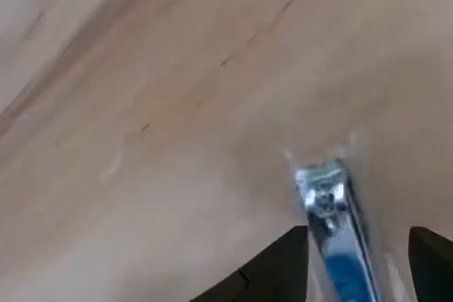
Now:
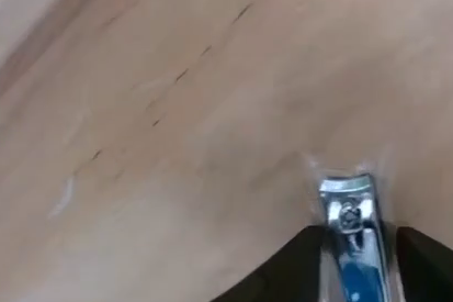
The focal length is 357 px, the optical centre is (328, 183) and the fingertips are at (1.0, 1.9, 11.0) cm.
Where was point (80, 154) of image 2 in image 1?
[132, 125]
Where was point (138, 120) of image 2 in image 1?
[184, 99]
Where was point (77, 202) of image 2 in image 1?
[125, 167]
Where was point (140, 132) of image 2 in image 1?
[185, 110]
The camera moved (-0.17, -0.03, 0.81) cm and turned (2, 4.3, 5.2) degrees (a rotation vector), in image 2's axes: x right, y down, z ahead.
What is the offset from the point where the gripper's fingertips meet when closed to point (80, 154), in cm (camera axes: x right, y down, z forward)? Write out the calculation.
Same point in image 1: (132, 125)
Lens distortion: small, but the shift is too small to rely on once the turn is undone
Depth: about 9.6 cm
Right of the camera = (x - centre x) * depth / focal length = (80 - 328) * 9.6 / 357 = -6.7 cm
Down from the camera = (y - centre y) * depth / focal length = (154 - 183) * 9.6 / 357 = -0.8 cm
Offset = (right, down, depth) - fingertips = (-6.7, -0.8, 9.6) - (1.0, 1.9, 11.0) = (-7.7, -2.7, -1.4) cm
Between the fingers? no
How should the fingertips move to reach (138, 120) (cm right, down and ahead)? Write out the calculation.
Same point in image 1: (184, 99)
Lens distortion: small
With the camera's turn undone = (184, 99) rotated by (-2, -4.3, -5.2) degrees = (146, 124)
Disparity in x = 146 - 138 = 8 px, too small to triangulate
Depth: about 9.3 cm
Right of the camera = (x - centre x) * depth / focal length = (138 - 328) * 9.3 / 357 = -4.9 cm
Down from the camera = (y - centre y) * depth / focal length = (120 - 183) * 9.3 / 357 = -1.6 cm
Offset = (right, down, depth) - fingertips = (-4.9, -1.6, 9.3) - (1.0, 1.9, 11.0) = (-5.9, -3.5, -1.7) cm
Between the fingers? no
